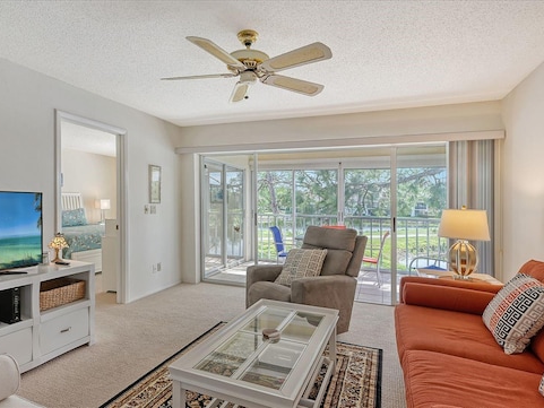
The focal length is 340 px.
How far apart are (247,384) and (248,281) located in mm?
1838

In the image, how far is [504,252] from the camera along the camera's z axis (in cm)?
375

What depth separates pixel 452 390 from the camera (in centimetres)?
142

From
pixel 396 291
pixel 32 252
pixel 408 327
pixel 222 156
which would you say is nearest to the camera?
pixel 408 327

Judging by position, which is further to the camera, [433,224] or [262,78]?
[433,224]

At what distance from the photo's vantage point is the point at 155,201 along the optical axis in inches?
174

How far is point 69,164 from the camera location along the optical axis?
595cm

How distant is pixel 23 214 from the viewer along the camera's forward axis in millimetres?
2496

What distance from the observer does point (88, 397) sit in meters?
2.01

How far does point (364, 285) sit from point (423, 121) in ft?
7.74

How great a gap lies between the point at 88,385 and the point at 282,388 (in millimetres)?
1474

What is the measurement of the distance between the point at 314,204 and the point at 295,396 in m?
4.20

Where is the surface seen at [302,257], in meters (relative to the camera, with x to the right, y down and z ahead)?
(0.29, 0.52, 3.35)

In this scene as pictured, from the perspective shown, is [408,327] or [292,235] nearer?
[408,327]

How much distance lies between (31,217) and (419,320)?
9.60ft

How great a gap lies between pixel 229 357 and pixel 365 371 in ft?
3.95

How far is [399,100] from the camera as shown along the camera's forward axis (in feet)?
12.5

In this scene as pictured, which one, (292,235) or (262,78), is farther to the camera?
(292,235)

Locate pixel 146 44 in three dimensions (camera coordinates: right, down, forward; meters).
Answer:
(-0.91, -1.15, 2.38)

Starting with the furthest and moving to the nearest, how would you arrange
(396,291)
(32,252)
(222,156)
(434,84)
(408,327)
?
(222,156) > (396,291) > (434,84) > (32,252) > (408,327)

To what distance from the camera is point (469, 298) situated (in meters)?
2.41

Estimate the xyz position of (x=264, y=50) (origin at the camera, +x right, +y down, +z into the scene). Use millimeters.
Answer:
(-66, -1157, 2560)

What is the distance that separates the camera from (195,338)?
116 inches
